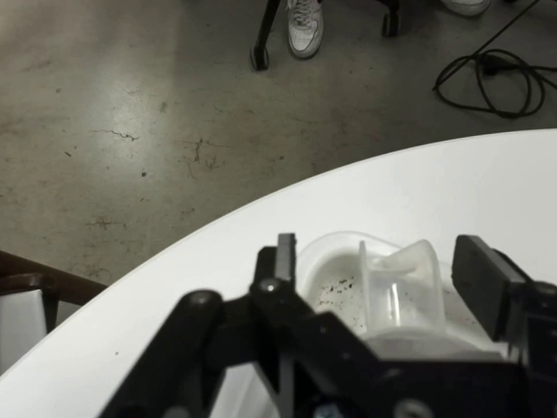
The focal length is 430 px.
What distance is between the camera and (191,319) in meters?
0.106

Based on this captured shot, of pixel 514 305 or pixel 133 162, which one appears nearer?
pixel 514 305

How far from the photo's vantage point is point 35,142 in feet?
4.250

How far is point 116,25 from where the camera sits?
1450 millimetres

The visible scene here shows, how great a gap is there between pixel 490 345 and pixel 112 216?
111.7cm

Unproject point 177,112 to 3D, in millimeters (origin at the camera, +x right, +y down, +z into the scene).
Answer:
(-301, -291, 1293)

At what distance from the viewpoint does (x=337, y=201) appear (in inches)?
10.22

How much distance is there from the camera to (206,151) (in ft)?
4.044

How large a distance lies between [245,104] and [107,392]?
1129 mm

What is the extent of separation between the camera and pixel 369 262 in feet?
0.681

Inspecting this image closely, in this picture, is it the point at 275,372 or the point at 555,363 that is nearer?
the point at 555,363

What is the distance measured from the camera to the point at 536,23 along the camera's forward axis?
4.239 ft

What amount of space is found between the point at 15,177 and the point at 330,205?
4.174ft

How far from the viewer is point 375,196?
0.259 metres

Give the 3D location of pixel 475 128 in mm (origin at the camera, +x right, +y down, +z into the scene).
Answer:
(552, -227, 1172)

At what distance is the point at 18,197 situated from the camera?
4.033 ft

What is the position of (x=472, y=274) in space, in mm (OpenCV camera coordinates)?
(71, 24, 153)

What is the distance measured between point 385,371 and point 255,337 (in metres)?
0.043

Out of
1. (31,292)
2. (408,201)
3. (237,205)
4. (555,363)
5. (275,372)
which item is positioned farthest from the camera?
(237,205)

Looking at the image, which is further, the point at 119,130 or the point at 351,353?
the point at 119,130

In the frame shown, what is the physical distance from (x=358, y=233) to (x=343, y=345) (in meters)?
0.130

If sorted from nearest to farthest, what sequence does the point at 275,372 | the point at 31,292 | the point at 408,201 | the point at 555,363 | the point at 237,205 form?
the point at 555,363 → the point at 275,372 → the point at 408,201 → the point at 31,292 → the point at 237,205

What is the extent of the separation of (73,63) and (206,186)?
0.649 m
